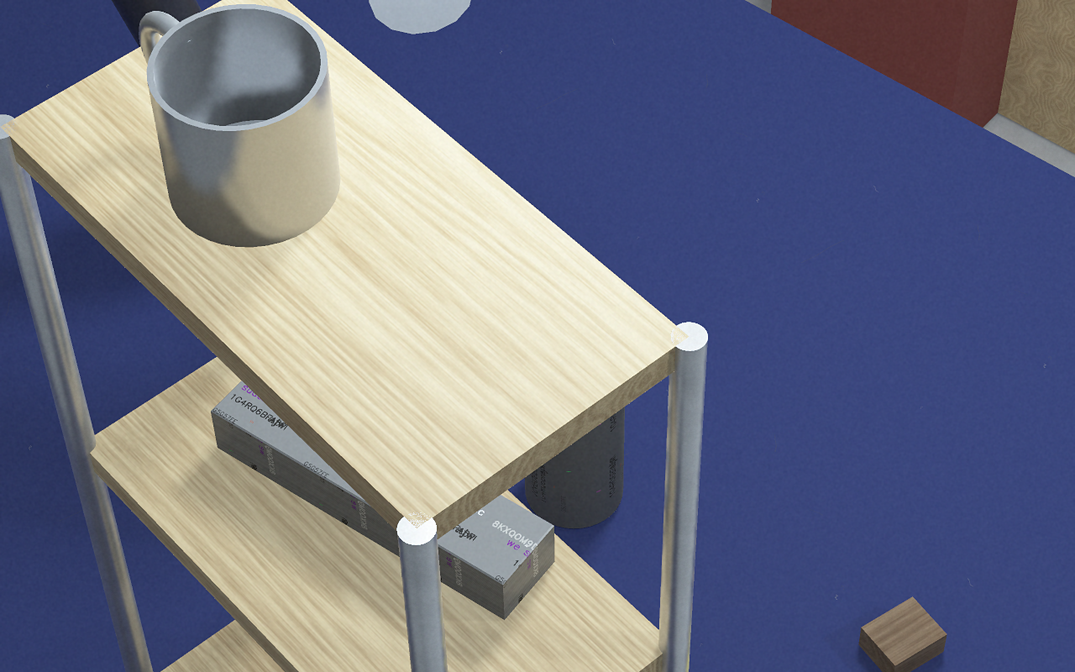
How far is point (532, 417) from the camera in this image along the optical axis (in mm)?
1088

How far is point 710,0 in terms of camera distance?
2.008m

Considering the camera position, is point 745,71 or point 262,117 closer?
point 262,117

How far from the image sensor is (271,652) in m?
1.321

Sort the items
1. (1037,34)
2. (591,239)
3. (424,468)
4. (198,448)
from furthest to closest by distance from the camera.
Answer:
(1037,34) > (591,239) > (198,448) > (424,468)

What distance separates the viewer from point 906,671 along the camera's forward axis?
1.604 m

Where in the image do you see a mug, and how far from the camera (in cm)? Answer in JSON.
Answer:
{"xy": [237, 87], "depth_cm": 118.1}

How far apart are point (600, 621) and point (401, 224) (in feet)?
0.893

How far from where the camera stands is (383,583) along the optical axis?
4.380ft

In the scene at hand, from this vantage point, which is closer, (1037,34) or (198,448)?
(198,448)

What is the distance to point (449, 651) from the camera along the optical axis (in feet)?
4.290

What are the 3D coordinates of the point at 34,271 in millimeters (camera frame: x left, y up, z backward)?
(254, 32, -1273)

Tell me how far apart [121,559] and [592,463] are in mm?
319

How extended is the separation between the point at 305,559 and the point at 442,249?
26.4 cm

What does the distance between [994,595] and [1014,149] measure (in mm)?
406

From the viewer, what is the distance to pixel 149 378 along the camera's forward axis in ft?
5.809

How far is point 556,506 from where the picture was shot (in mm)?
1661

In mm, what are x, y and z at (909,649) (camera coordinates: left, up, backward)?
(-235, -198, -1594)
